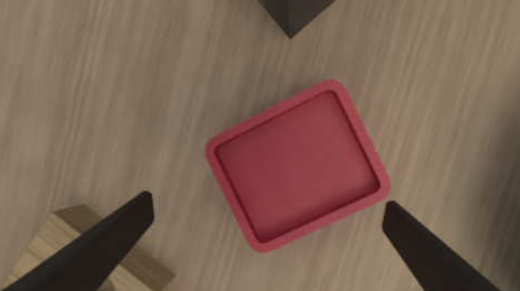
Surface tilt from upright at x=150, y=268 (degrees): 0
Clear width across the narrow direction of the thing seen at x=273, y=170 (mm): 54
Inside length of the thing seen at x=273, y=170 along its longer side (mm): 66
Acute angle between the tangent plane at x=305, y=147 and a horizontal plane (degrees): 0
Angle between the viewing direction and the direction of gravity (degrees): 8
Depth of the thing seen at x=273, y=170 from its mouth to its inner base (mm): 8
